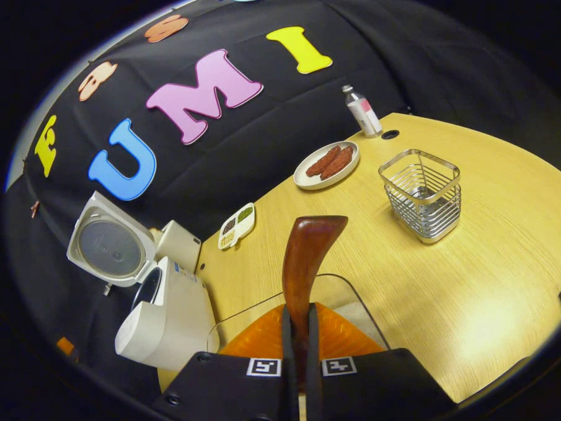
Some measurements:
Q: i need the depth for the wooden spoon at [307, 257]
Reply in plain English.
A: Approximately 0.100 meters.
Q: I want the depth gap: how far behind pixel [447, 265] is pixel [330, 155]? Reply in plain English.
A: By about 0.384 meters.
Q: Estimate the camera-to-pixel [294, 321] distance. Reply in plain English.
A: Pixel [294, 321] sits about 0.108 meters away.
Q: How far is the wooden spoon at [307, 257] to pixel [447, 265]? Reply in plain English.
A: approx 0.202 meters
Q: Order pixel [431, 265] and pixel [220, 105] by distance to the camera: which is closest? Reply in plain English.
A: pixel [431, 265]
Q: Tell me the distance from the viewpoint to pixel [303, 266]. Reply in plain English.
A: It's 0.101 meters away.
